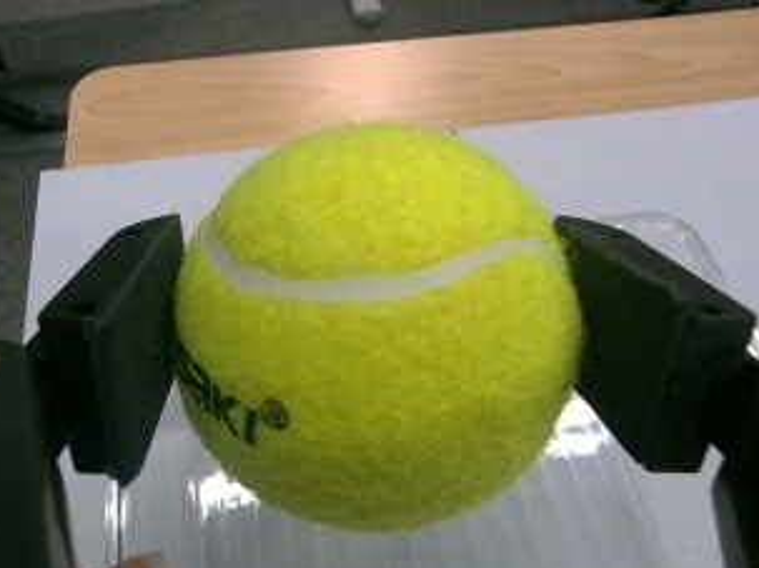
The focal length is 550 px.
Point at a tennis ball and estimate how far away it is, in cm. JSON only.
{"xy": [379, 319], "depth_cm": 7.5}
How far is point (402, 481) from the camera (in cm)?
8.0
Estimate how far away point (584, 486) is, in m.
0.188
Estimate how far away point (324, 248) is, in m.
0.078
